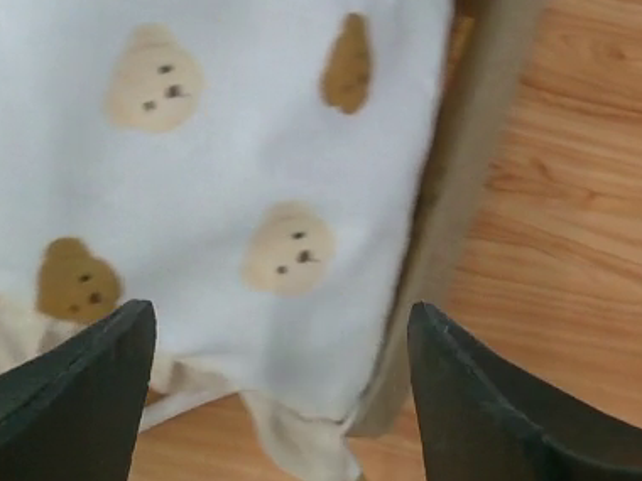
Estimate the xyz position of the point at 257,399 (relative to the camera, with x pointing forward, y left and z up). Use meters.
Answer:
(0.264, 0.026, -0.064)

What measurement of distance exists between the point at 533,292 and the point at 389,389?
210 mm

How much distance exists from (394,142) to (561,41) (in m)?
0.30

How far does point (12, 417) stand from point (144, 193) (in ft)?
0.55

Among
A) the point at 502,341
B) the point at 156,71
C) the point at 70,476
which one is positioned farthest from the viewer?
the point at 502,341

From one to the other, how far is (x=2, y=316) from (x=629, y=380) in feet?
1.24

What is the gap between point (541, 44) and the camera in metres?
0.49

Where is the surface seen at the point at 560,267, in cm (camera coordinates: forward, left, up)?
(44.5, -16.1, -1.8)

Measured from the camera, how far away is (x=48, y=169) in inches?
9.12

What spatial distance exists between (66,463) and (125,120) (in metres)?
0.16

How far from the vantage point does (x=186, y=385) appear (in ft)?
0.91

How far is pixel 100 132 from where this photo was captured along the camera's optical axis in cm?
23.2

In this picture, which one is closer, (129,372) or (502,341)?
(129,372)

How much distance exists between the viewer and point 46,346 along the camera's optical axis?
0.833 ft

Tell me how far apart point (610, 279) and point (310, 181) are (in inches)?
11.20

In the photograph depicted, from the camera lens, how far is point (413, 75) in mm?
272

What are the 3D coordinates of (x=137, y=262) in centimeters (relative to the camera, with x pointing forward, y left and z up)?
(24.6, 6.9, -0.8)

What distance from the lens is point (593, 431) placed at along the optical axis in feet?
0.26

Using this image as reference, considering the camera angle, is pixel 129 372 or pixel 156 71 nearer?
pixel 129 372

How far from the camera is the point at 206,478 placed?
0.37 meters

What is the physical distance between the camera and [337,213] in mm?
260

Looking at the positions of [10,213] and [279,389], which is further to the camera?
[279,389]

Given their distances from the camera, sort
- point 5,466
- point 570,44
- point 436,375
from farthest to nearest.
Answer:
point 570,44, point 436,375, point 5,466
